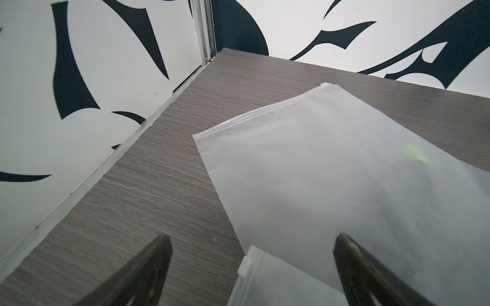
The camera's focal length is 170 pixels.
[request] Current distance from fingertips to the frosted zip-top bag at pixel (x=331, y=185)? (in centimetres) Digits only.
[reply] 12.5
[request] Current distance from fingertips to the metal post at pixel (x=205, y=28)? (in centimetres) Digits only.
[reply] 43.9
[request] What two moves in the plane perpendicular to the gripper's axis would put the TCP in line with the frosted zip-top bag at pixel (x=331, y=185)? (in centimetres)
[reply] 8.8 right, 2.9 down
